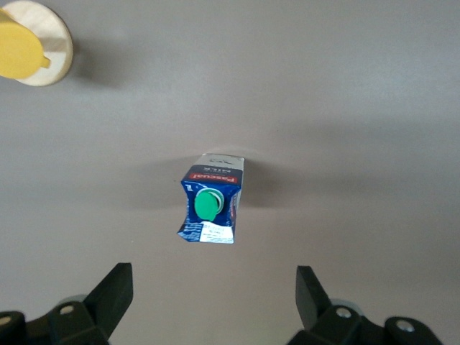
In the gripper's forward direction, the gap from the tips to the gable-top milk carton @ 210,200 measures 147 mm.
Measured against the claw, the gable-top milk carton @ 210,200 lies left.
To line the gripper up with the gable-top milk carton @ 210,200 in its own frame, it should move 14 mm left and 21 mm up.
